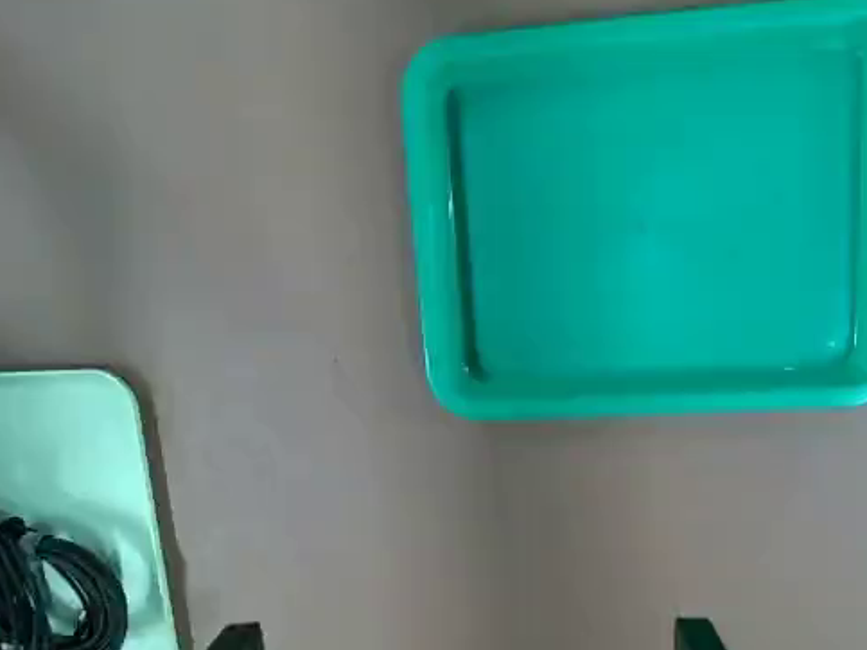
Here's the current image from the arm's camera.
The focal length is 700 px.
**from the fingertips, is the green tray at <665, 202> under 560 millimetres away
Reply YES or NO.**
YES.

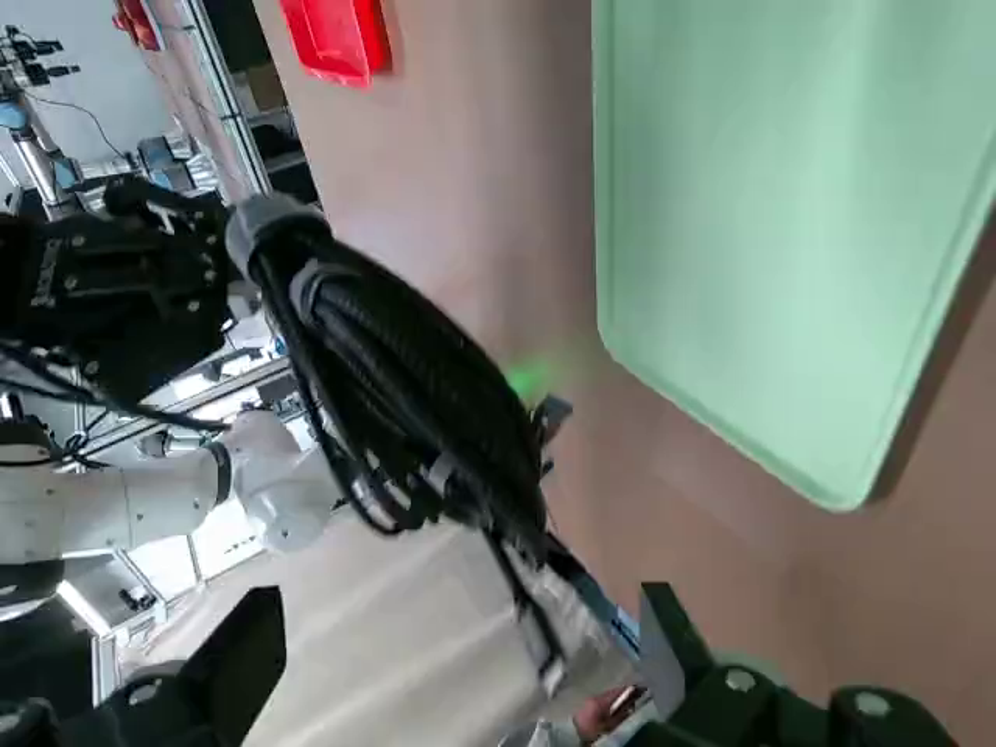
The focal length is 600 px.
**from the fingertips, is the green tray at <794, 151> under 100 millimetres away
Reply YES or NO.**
NO.

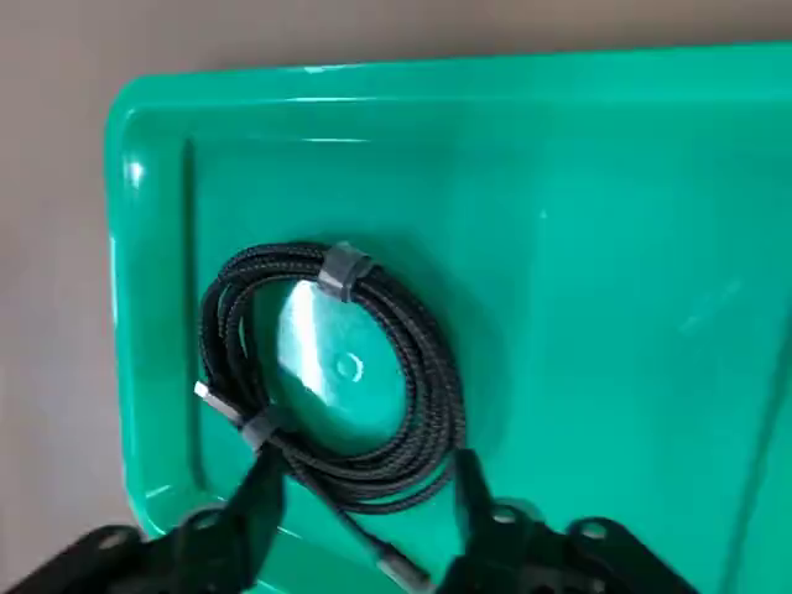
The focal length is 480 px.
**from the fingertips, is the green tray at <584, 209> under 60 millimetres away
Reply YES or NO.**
NO.

